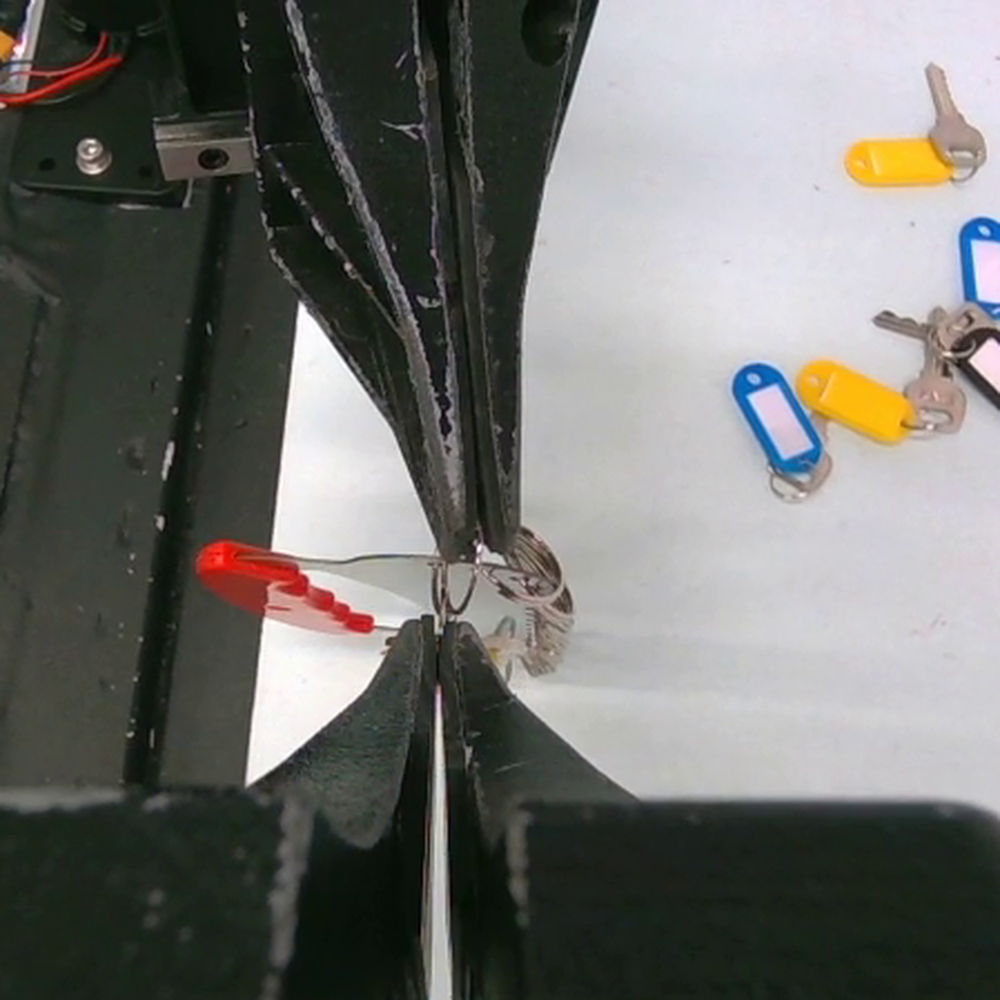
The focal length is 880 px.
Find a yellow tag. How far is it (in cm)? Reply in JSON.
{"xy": [909, 161], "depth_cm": 37.2}
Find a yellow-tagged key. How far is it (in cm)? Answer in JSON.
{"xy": [834, 390], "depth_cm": 34.6}
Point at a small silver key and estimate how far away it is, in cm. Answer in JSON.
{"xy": [958, 143], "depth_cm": 37.5}
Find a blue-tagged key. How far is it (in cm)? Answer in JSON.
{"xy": [987, 255], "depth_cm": 36.4}
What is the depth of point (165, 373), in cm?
34.2
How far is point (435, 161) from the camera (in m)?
0.127
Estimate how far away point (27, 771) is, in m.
0.306
